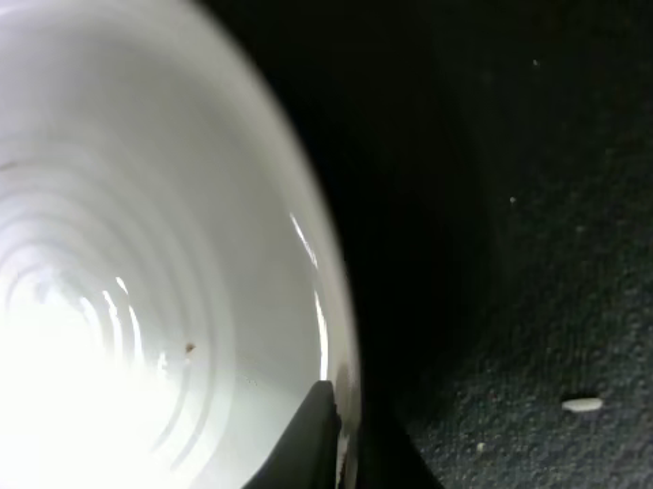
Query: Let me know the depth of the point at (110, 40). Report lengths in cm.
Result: Depth: 10.7 cm.
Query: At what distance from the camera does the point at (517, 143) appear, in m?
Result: 0.084 m.
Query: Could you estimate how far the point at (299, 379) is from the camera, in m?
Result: 0.107 m or so.
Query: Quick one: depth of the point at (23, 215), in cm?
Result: About 12.5 cm from the camera.
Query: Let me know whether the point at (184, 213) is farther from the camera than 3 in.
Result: Yes
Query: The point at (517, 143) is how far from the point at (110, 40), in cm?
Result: roughly 9.6 cm
